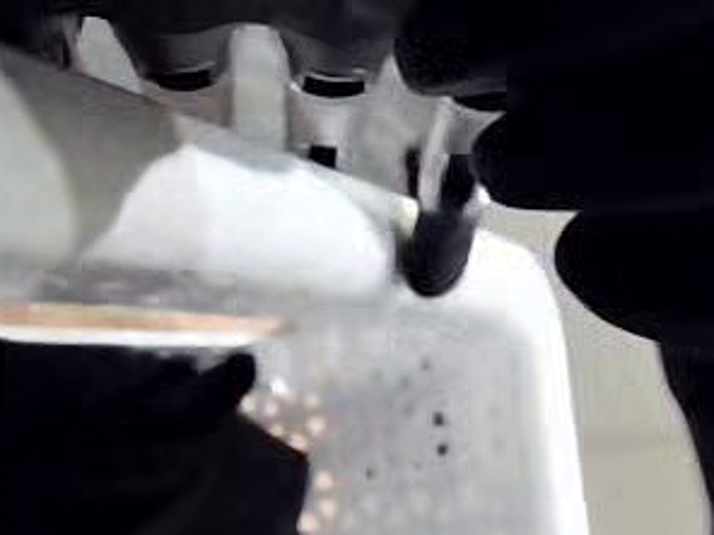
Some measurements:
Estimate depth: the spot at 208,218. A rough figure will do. 10 cm, roughly.
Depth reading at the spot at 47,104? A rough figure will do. I'd say 8 cm.
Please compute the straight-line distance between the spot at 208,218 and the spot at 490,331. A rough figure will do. ~11 cm
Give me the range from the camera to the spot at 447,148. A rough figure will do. I'd say 10 cm.
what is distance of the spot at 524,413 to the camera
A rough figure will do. It's 19 cm away.
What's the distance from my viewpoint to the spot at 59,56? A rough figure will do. Somewhere near 9 cm.
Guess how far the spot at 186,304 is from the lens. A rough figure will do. It's about 11 cm away.
